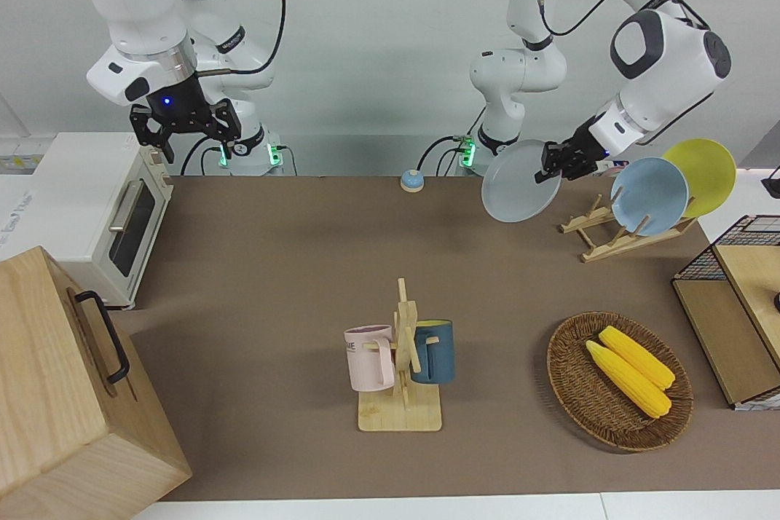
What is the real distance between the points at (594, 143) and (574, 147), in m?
0.042
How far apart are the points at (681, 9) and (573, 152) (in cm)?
29.0
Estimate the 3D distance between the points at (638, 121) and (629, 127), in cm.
1.6
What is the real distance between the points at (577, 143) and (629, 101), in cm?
11.0
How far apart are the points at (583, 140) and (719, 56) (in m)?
0.216
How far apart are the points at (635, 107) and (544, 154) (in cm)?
17.7
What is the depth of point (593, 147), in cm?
79.2
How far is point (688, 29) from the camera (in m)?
0.660
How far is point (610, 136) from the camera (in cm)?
72.1
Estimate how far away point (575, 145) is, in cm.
81.4
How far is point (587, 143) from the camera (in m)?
0.795
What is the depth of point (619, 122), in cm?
73.1
